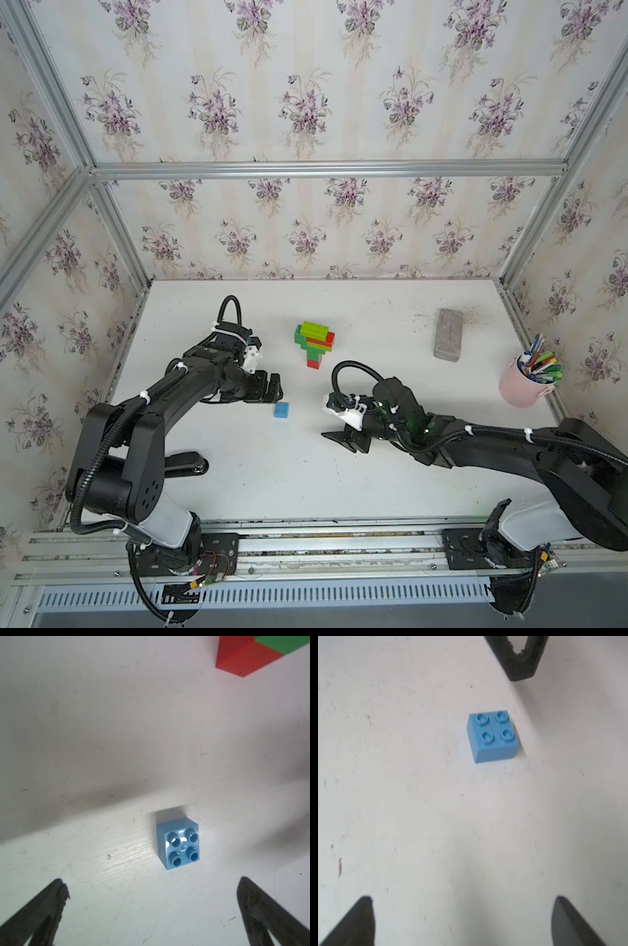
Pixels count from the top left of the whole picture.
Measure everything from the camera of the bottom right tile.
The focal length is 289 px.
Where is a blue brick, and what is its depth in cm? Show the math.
Pixel: (493, 735)
Edges: (489, 712), (496, 760)
Size in the image = sqrt((496 - 489)^2 + (760 - 712)^2) = 49 px
True size ≈ 3.6 cm
Distance = focal length * true size / size in the image = 289 * 3.6 / 49 = 21.2 cm
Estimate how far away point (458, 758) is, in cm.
22.6
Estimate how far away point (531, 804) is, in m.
0.212
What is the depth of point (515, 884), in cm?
18.3
